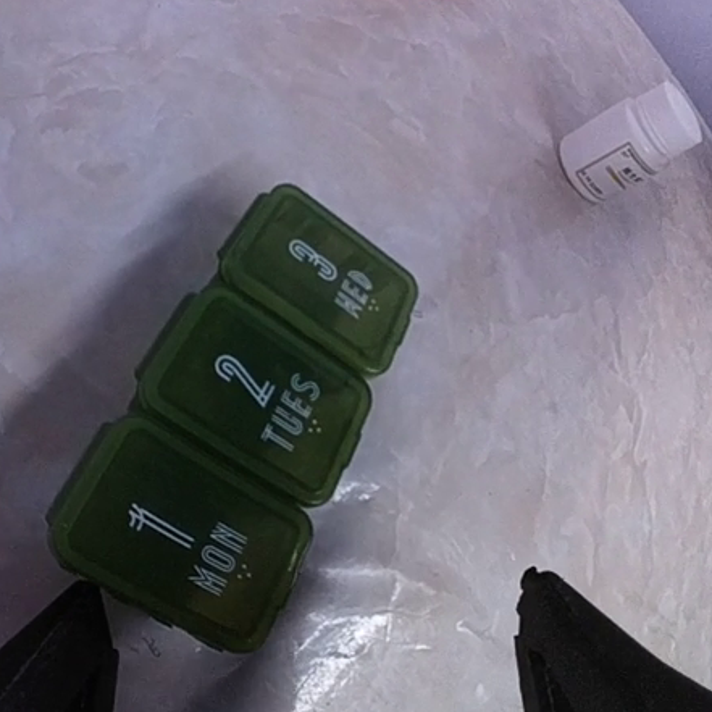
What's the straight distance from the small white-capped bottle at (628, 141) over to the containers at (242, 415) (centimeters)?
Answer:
about 19.2 centimeters
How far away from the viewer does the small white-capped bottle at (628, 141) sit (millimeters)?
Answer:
about 195 millimeters
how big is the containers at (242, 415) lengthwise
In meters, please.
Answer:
about 0.042 meters
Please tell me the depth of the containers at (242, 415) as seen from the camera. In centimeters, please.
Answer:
about 9.8 centimeters
